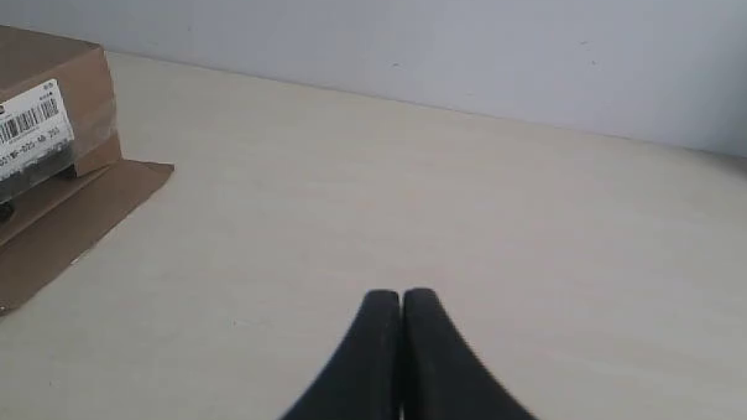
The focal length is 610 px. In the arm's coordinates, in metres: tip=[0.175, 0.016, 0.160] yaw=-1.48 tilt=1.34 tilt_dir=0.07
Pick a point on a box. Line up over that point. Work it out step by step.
Box: pixel (50, 97)
Where the gripper would land: below the picture
Error right in the picture: about -0.214 m
Error up in the picture: about 0.279 m
Picture right, in the arm's axes = (cos(yaw), sin(yaw)) = (cos(-1.48), sin(-1.48)) = (0.091, -0.996)
Picture up, in the arm's axes = (-sin(yaw), cos(yaw)) = (0.996, 0.091)
Move = error right * picture right + error up * picture up = -0.214 * (0.091, -0.996) + 0.279 * (0.996, 0.091) = (0.258, 0.239) m
Target = tip + move = (0.175, 0.016) + (0.258, 0.239) = (0.433, 0.255) m
Distance to move = sqrt(0.258^2 + 0.239^2) = 0.352 m
Lined up to begin with (within 0.02 m)? 0.352 >= 0.02, so no
